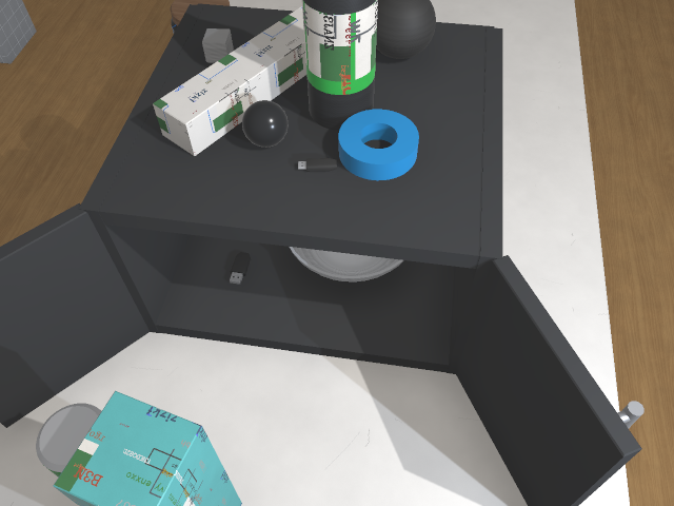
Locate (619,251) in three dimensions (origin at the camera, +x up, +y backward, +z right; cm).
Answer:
(0.4, -156.3, 72.3)

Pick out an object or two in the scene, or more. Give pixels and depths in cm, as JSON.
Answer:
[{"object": "ball", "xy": [264, 123], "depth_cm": 51.1}, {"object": "cube", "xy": [217, 44], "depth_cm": 59.9}, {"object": "box", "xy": [234, 85], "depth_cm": 53.5}]

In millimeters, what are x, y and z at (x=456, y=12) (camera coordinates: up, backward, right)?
(400, -1017, 199)

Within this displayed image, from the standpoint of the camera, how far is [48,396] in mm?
611

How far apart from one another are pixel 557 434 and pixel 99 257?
40.4cm

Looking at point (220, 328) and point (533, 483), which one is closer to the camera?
point (533, 483)

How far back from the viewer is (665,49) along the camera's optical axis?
2.067 meters

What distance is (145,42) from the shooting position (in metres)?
2.136

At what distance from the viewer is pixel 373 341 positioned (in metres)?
0.632

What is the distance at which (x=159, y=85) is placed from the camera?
59.5 cm

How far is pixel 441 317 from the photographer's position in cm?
64.7

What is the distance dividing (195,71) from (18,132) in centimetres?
152.2

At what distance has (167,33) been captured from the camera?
7.113 ft

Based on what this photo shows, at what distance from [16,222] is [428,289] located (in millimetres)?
1384

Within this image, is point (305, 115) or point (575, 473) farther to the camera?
point (305, 115)

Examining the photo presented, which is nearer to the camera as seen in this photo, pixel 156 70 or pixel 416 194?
pixel 416 194

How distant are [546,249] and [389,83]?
0.283 m

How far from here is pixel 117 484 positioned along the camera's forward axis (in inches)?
14.97
